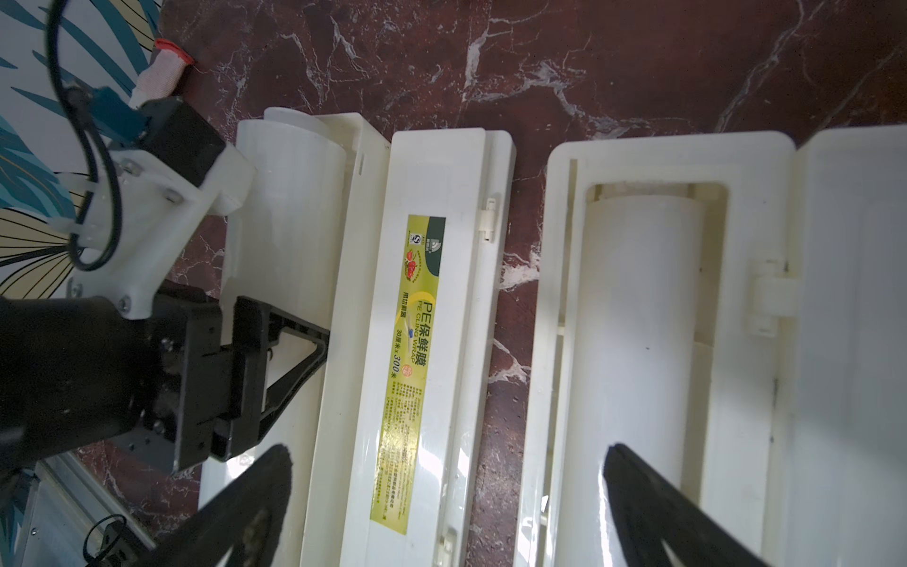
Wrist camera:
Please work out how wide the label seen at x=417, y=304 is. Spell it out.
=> one inch
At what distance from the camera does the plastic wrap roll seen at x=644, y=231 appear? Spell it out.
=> six inches
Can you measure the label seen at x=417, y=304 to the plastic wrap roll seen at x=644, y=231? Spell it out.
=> six inches
